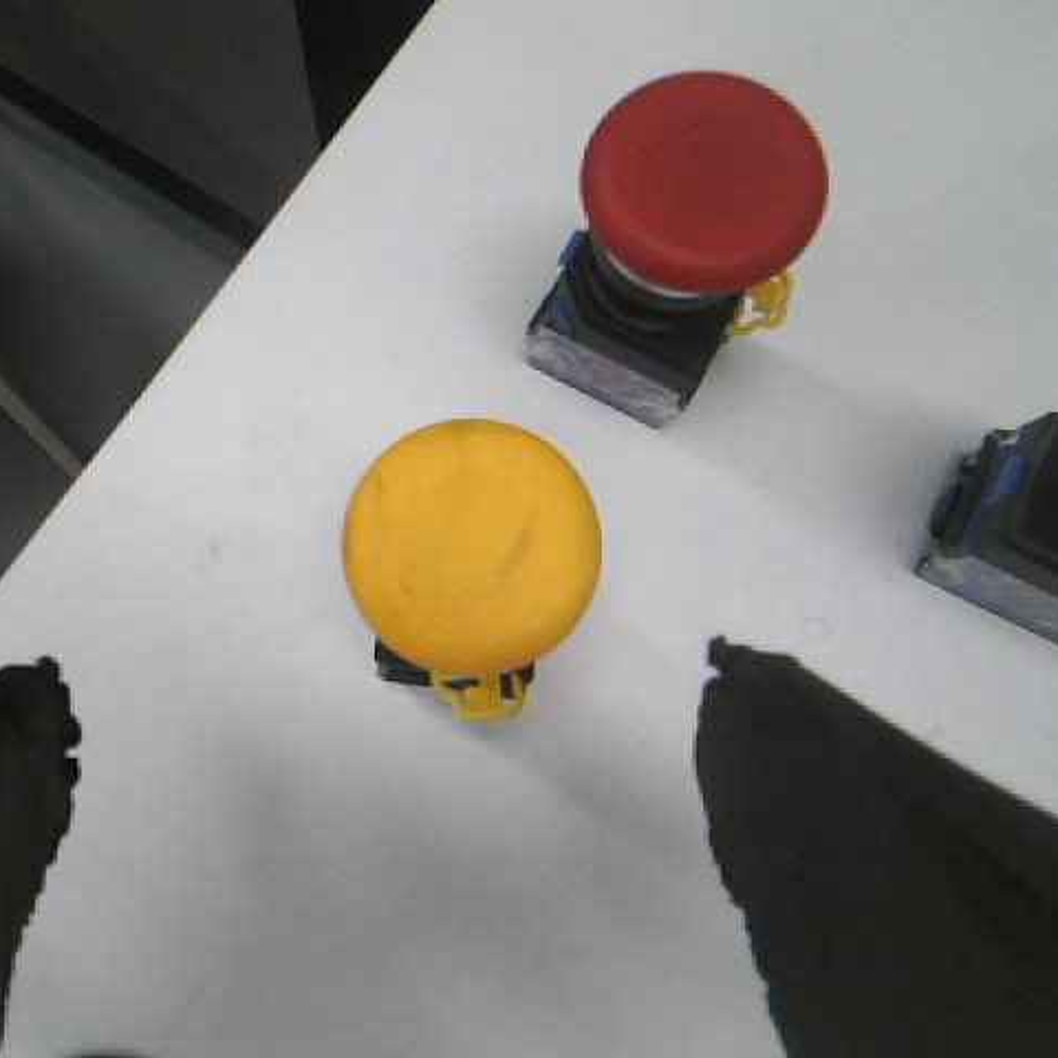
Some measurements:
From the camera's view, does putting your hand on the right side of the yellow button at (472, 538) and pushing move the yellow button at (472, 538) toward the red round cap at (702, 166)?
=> No
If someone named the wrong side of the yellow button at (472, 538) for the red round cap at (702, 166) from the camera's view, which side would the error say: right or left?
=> Left
